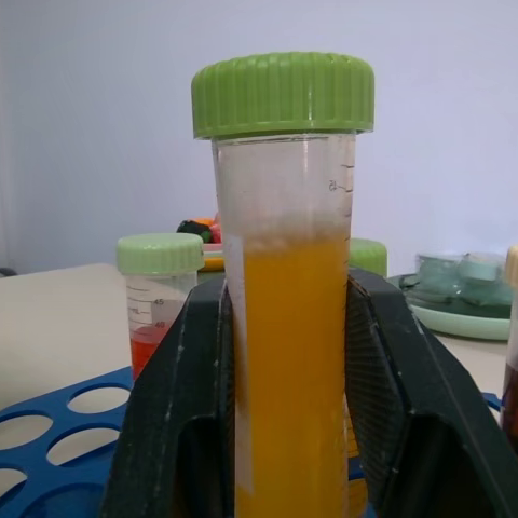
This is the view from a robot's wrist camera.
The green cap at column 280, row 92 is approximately 1.2 centimeters in width.
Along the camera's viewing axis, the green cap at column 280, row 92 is 6.5 centimeters out.
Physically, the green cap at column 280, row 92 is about 3.1 centimeters in length.
